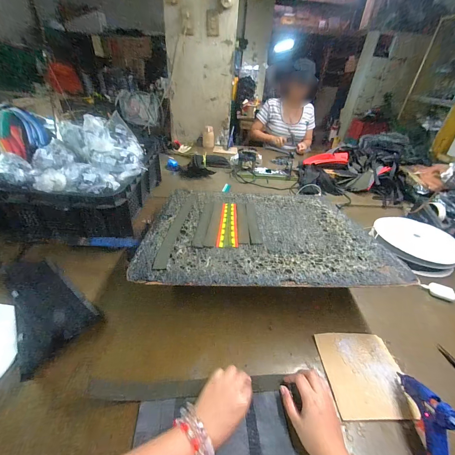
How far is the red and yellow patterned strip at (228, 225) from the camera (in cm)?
66.8
